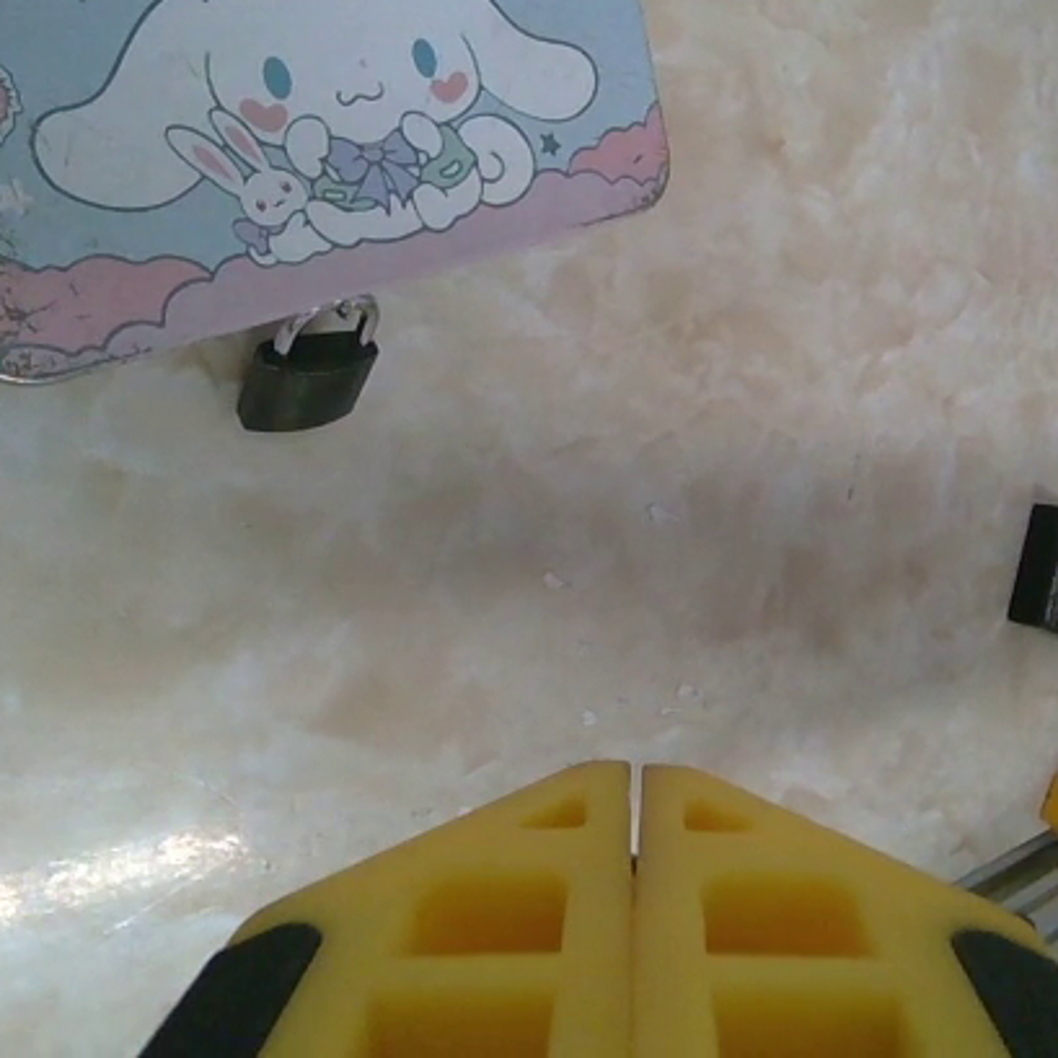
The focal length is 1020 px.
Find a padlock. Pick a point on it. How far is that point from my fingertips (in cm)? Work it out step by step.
Where the fingertips would meet: pixel (635, 817), depth ≈ 9.4 cm
Padlock: pixel (309, 378), depth ≈ 26.1 cm
Forward = object depth - fingertip depth = 26.1 - 9.4 = 16.7 cm
Right of the fingertips ≈ -8.2 cm
Down from the fingertips ≈ -5.1 cm
Straight-line distance = √(forward² + right² + down²) = √(16.7² + (-8.2)² + (-5.1)²) = 19.3 cm
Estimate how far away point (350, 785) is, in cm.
30.8
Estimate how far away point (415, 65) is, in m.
0.223
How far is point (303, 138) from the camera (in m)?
0.208
